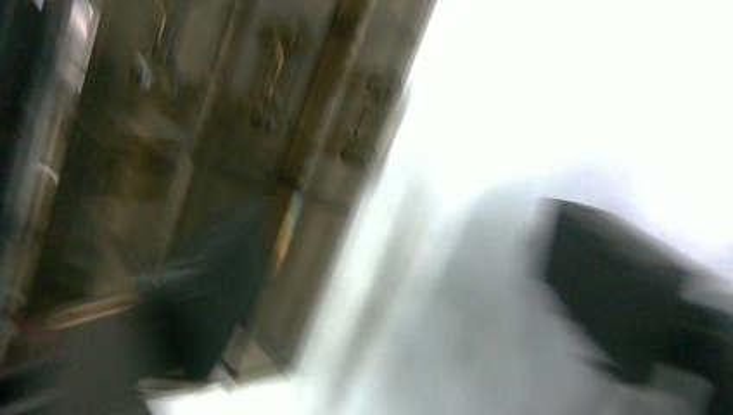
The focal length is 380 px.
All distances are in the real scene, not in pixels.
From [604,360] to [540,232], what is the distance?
4.8 centimetres

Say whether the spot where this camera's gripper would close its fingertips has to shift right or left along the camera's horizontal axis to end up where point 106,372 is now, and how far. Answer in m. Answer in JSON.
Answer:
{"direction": "left", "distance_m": 0.047}

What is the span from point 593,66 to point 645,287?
7.5 centimetres

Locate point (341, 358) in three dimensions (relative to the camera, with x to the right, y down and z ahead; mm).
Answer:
(-11, 64, 158)

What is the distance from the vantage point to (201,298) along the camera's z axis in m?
0.065

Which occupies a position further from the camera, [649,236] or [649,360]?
[649,236]

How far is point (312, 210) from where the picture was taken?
17.3 cm

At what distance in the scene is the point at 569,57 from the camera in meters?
0.113

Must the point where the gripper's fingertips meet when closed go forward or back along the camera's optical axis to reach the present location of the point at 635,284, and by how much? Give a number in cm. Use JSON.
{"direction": "back", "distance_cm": 5.0}

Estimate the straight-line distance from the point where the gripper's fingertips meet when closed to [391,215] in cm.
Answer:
3.6

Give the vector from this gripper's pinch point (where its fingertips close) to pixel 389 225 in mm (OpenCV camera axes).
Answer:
(0, 0, 35)

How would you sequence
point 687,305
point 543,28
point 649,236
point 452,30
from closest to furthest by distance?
point 687,305
point 649,236
point 543,28
point 452,30

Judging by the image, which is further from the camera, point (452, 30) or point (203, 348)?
point (452, 30)

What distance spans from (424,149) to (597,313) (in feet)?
0.279

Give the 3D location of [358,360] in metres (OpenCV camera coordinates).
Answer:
(-0.003, 0.062, 0.152)

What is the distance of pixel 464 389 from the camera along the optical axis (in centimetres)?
12.3

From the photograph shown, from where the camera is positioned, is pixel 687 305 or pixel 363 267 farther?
pixel 363 267

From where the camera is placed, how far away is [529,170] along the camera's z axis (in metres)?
0.117

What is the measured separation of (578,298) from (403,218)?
2.96 inches

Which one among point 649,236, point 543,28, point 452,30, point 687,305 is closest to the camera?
point 687,305

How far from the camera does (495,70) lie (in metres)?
0.127

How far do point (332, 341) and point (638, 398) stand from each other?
10.9cm

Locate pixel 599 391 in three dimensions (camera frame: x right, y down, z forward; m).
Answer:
(0.062, 0.049, 0.100)

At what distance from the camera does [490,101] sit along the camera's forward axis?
0.127 m

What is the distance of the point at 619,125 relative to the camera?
0.338ft

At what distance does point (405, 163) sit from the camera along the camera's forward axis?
14.7 cm

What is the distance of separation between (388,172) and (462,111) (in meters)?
0.037
